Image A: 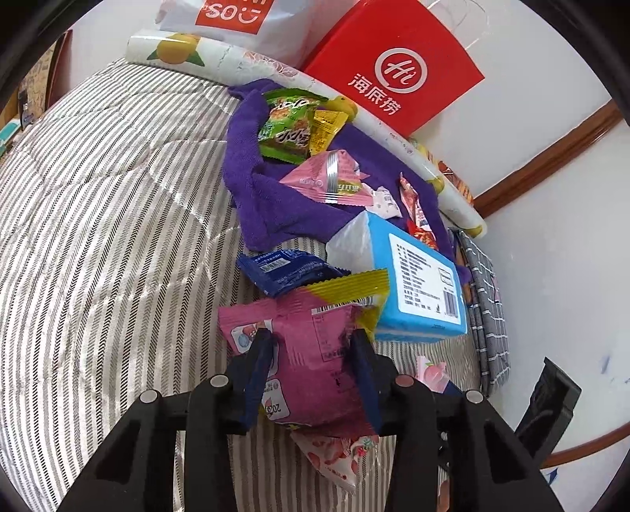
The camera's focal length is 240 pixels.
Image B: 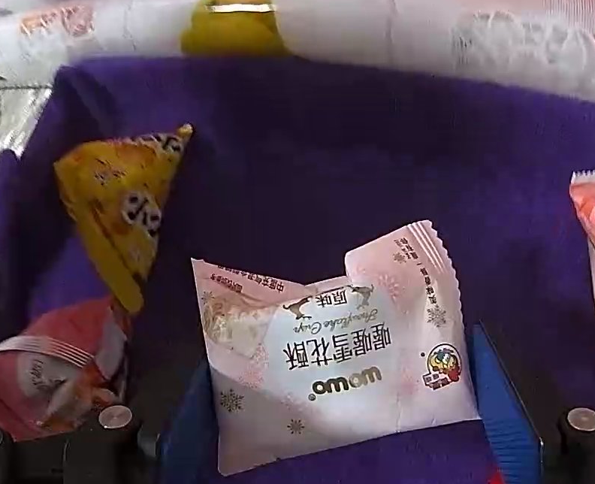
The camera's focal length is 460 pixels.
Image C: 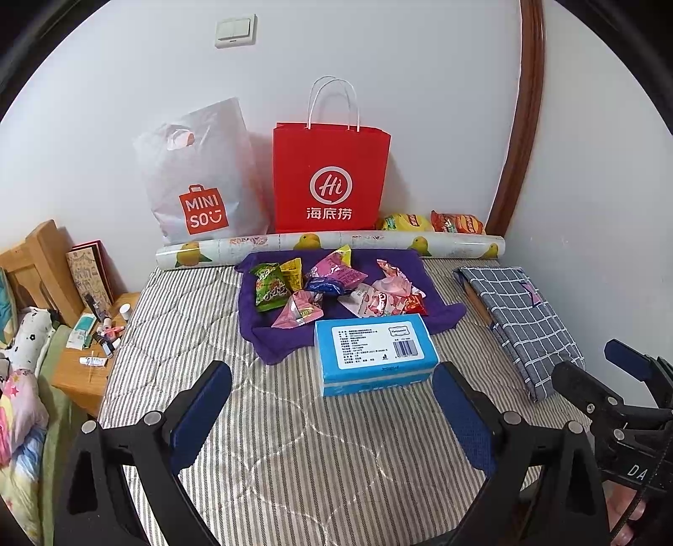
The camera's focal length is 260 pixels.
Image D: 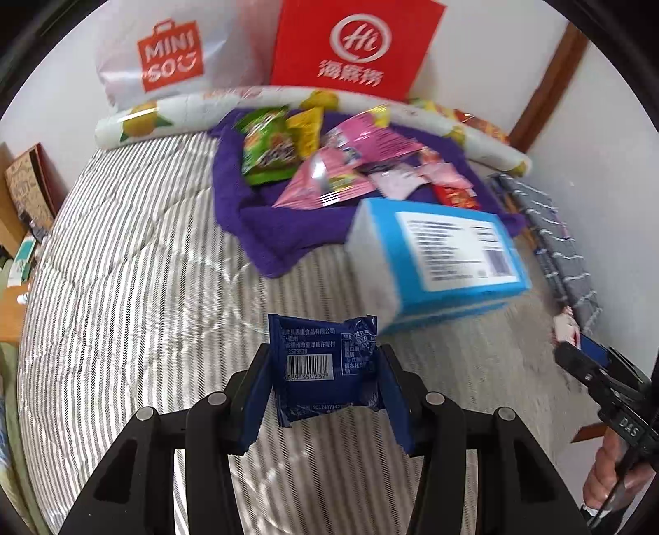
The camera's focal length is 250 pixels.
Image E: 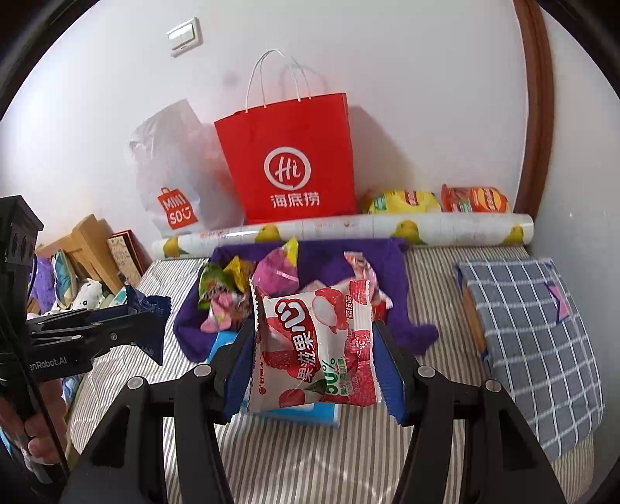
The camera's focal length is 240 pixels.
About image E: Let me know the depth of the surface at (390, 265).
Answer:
0.360 m
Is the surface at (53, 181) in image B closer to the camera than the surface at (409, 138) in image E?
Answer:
yep
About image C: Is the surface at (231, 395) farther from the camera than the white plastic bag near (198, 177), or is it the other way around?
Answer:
the white plastic bag near (198, 177)
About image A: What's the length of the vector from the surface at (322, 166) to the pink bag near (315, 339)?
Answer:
0.140 m
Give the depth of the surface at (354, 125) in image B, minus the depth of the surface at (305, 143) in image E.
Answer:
-0.176 m
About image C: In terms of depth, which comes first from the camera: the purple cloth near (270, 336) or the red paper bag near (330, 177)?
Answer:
the purple cloth
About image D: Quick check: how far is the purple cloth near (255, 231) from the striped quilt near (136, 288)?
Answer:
0.111 m
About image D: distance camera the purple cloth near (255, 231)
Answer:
0.171 m
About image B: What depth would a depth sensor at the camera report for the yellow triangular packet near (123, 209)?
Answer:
0.170 m
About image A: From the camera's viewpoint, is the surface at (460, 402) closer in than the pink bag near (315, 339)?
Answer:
yep
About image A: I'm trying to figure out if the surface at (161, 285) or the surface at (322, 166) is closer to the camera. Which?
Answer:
the surface at (161, 285)
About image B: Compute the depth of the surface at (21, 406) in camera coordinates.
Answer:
0.127 m
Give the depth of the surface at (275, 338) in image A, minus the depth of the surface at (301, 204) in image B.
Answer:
-0.069 m
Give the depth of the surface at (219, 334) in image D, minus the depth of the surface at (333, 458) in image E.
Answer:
-0.028 m
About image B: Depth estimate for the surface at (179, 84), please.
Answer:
0.203 m
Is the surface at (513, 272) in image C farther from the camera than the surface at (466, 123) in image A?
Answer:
yep
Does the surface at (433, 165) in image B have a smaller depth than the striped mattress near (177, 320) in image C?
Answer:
yep
